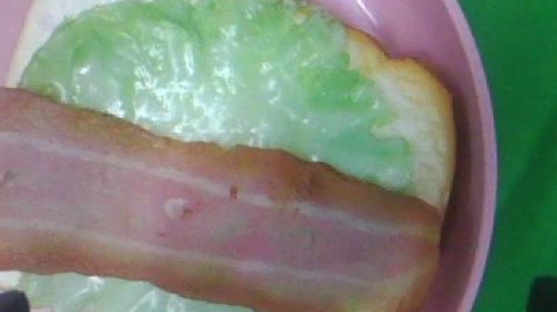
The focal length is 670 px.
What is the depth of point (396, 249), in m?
0.185
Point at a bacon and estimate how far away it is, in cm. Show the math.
Location: (68, 189)
Edge pixels: (174, 291), (204, 142)
Size in pixels = √((204 - 174)² + (291 - 142)²) = 152 px
Actual size ≈ 4.2 cm
Distance from the camera = focal length × actual size / size in pixels = 670 × 4.2 / 152 = 18.5 cm
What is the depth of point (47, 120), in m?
0.182
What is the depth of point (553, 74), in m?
0.223
